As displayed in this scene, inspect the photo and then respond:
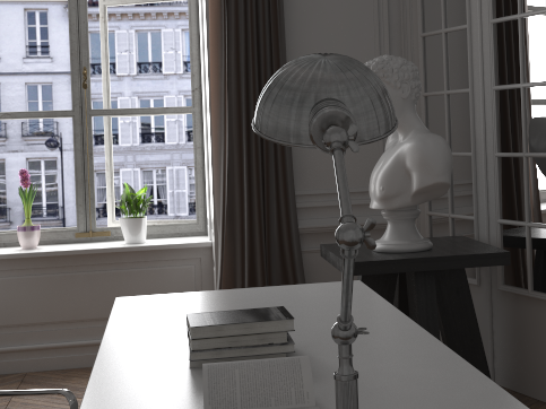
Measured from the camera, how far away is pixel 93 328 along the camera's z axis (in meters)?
6.05

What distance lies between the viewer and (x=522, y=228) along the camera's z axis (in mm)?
4743

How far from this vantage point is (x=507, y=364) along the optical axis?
4.95m

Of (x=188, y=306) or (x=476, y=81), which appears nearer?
(x=188, y=306)

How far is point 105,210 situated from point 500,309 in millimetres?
4985

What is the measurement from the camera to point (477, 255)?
4405mm

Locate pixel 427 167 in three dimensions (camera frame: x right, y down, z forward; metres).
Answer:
(0.68, -0.16, 4.38)

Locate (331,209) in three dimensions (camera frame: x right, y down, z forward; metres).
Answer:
(0.34, 0.03, 5.79)

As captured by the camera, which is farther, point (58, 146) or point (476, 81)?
point (58, 146)

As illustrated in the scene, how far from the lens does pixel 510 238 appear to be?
485 cm

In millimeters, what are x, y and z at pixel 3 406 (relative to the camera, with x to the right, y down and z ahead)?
(-1334, 1004, 5286)

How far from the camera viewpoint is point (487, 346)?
201 inches

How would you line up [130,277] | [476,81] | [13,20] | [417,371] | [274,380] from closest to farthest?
[274,380], [417,371], [476,81], [130,277], [13,20]

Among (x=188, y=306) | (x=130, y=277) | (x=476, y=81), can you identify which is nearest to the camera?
(x=188, y=306)

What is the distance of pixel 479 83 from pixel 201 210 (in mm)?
2143

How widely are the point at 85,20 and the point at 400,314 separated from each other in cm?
379

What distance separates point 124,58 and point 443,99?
14.6ft

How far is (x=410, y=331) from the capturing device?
9.26ft

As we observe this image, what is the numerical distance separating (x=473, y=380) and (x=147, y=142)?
716 cm

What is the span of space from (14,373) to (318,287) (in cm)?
289

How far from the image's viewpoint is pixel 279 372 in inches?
83.4

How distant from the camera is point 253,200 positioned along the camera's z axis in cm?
562

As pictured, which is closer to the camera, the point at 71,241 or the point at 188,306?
the point at 188,306
